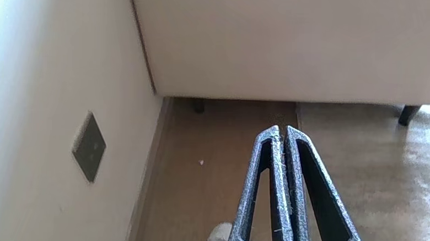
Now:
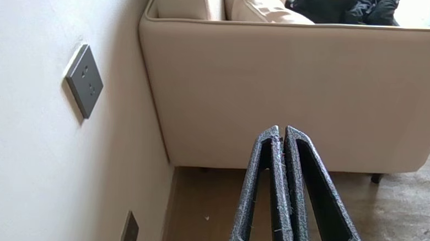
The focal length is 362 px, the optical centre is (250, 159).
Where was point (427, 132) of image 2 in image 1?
out of view
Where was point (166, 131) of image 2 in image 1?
[149, 41]
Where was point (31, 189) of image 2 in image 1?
out of view
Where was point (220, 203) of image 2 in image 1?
[218, 147]
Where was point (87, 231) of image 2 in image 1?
[0, 87]
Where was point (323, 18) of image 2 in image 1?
out of view
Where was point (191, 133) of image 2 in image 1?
[180, 45]
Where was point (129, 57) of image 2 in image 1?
out of view
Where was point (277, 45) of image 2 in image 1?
out of view
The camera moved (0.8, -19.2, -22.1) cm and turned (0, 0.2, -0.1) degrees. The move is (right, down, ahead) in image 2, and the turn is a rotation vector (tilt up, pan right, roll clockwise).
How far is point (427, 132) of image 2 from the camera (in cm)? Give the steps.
In image 1: out of view, so can't triangulate
Estimated depth ≈ 104.2 cm
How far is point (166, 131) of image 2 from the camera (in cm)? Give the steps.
In image 1: (149, 41)
Lens distortion: small
Without the rotation = (149, 41) rotated by (0, -0.2, 0.1) degrees = (148, 41)
Disparity in y = 41 - 131 = -90 px
Pixels from centre = 41 - 159 = -118 px
Depth = (focal length × move down - pixels from centre × move ahead) / disparity = (362 × (-19.2) - (-118) × (-22.1)) / (-90) = (-6950.4 - 2607.8) / (-90) = -9558.2 / (-90) = 106.2 cm
